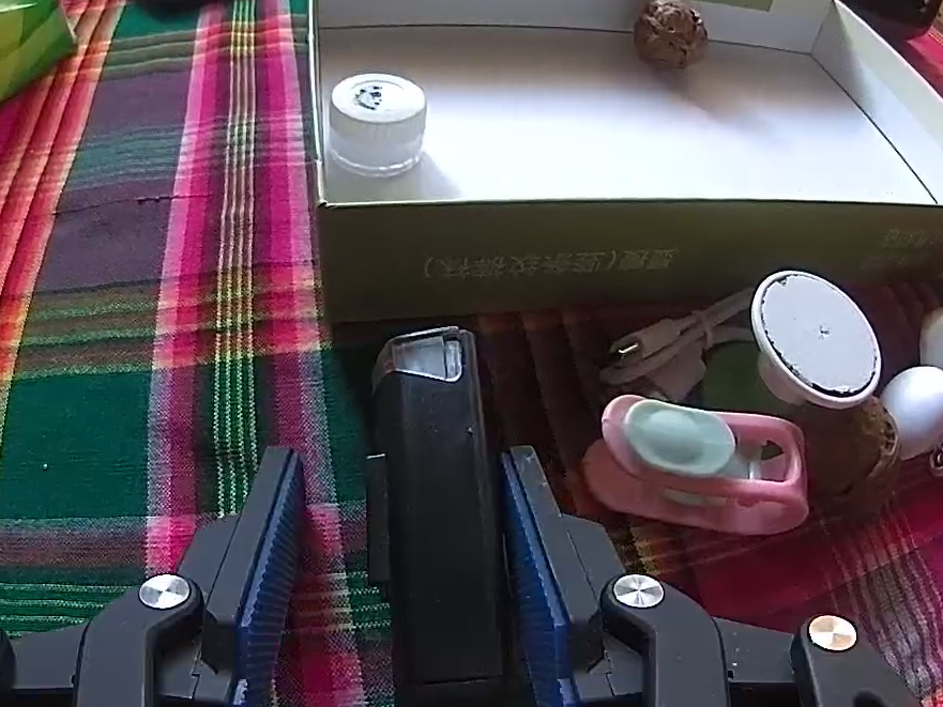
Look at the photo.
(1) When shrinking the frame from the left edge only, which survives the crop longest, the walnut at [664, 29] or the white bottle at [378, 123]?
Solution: the walnut
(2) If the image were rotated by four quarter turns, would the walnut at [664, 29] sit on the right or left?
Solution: right
